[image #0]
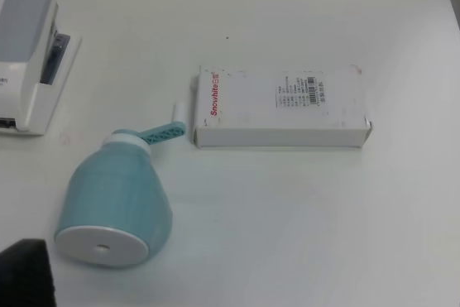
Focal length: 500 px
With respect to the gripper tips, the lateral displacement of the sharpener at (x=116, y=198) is 3.6 inches to the left.
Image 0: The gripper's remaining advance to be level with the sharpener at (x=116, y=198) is 7.2 inches.
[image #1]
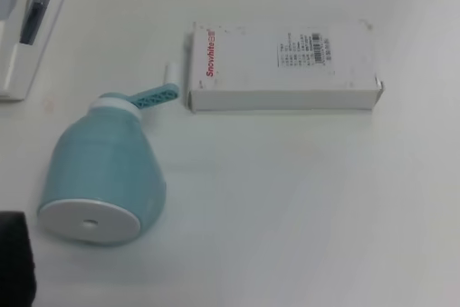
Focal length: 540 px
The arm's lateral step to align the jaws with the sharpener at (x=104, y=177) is 3.5 inches to the left.
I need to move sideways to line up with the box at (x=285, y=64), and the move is 1.0 inches to the right.
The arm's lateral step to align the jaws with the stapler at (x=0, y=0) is 7.6 inches to the left.
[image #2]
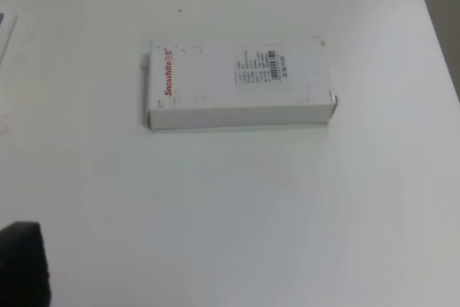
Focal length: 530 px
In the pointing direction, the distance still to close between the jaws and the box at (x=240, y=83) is 12.8 inches.
